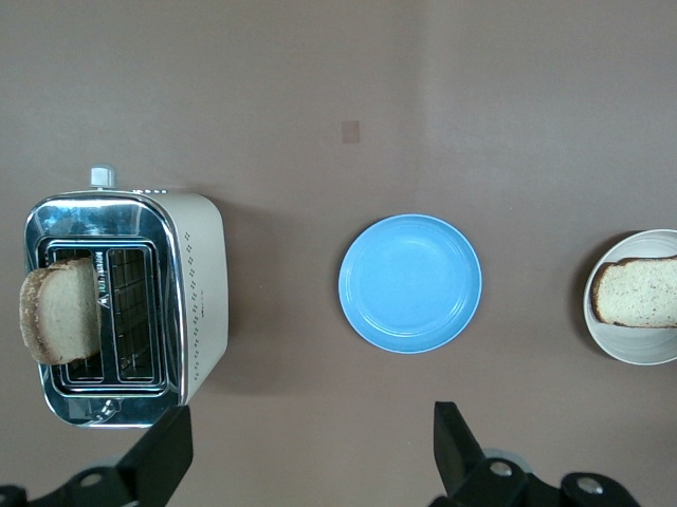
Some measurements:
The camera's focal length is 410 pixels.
[request] How far off is the toaster @ (195, 285) from pixel (308, 355)?
[reply] 22.7cm.
[request] How far off is pixel (212, 71) from pixel (396, 133)?
[reply] 26.1cm.
[request] How far off is pixel (264, 112) from pixel (553, 313)?
[reply] 50.2cm.
[request] How far off is pixel (279, 453) from pixel (185, 75)?
[reply] 56.7cm.
[request] Range to the toaster @ (195, 285)?
[reply] 44.5cm.
